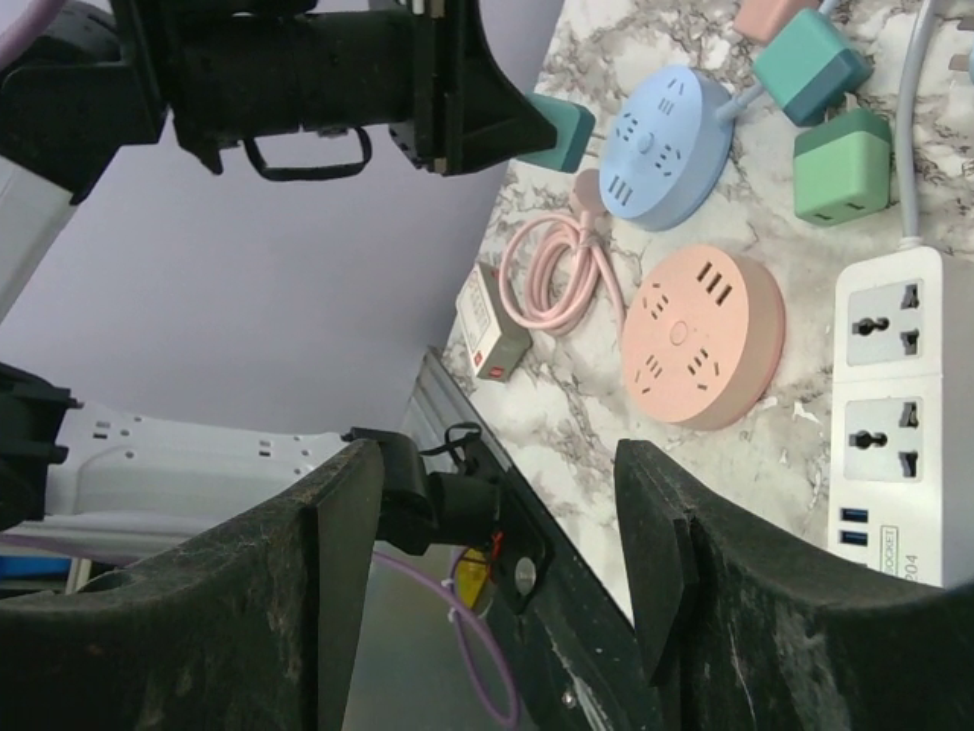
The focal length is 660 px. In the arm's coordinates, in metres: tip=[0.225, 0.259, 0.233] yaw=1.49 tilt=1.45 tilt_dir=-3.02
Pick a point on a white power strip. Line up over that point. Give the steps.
White power strip: at (907, 430)
Going straight down, the gripper lands at: (969, 540)
Error right in the picture ≈ -0.006 m
Error up in the picture ≈ 0.044 m
Picture right, in the arm's axes = (cos(yaw), sin(yaw)) = (cos(1.49), sin(1.49)) = (0.081, 0.997)
Picture up, in the arm's axes = (-sin(yaw), cos(yaw)) = (-0.997, 0.081)
Move = error right × picture right + error up × picture up = -0.006 × (0.081, 0.997) + 0.044 × (-0.997, 0.081) = (-0.044, -0.002) m
Goal = tip + move = (0.225, 0.259) + (-0.044, -0.002) = (0.181, 0.257) m
Length of the move = √((-0.044)² + (-0.002)²) = 0.044 m
Lined up before moving (within 0.02 m)? 0.044 ≥ 0.02, so no
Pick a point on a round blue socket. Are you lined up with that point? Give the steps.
Round blue socket: at (665, 148)
Going straight down, the gripper lands at: (969, 540)
Error right in the picture ≈ -0.105 m
Error up in the picture ≈ 0.275 m
Picture right, in the arm's axes = (cos(yaw), sin(yaw)) = (cos(1.49), sin(1.49)) = (0.081, 0.997)
Picture up, in the arm's axes = (-sin(yaw), cos(yaw)) = (-0.997, 0.081)
Move = error right × picture right + error up × picture up = -0.105 × (0.081, 0.997) + 0.275 × (-0.997, 0.081) = (-0.283, -0.082) m
Goal = tip + move = (0.225, 0.259) + (-0.283, -0.082) = (-0.058, 0.177) m
Length of the move = √((-0.283)² + (-0.082)²) = 0.295 m
Lined up (within 0.02 m)? 0.295 ≥ 0.02, so no
